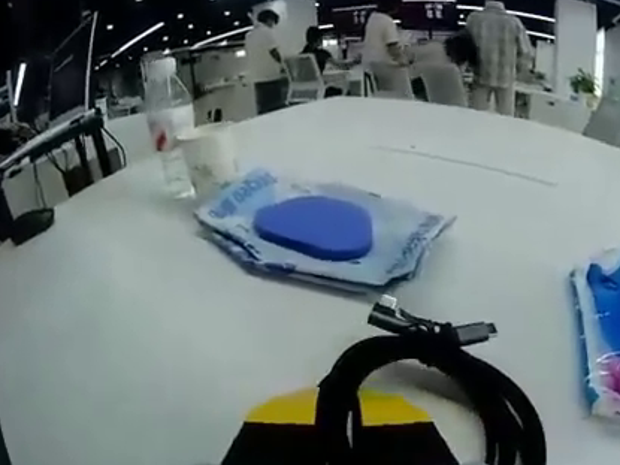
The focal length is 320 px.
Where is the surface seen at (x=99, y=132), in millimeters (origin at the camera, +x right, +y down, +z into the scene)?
(-572, -278, 687)

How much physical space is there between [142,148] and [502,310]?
213.4cm

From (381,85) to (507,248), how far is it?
2730 millimetres

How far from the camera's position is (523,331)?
151 mm

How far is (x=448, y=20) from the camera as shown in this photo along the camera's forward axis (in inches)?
92.77

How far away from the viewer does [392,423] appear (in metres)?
0.079

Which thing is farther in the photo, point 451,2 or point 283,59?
point 283,59

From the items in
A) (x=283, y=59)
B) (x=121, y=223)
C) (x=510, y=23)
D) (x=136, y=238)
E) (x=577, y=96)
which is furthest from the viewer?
(x=283, y=59)

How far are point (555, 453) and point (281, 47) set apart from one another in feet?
12.678

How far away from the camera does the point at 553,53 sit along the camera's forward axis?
3382 mm

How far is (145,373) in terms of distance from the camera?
15.5 centimetres

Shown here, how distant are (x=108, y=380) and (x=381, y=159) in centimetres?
40.9

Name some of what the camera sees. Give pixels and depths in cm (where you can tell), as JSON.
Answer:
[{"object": "coiled black cable", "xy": [428, 396]}, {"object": "blue-patterned wipes pack", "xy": [321, 232], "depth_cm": 24.8}]

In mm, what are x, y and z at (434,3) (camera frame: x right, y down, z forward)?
(1136, -2285, 2333)

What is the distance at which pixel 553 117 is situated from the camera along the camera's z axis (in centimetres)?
212.7

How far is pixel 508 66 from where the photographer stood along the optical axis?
6.344ft

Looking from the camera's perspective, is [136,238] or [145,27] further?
[145,27]

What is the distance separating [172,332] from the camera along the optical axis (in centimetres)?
18.3
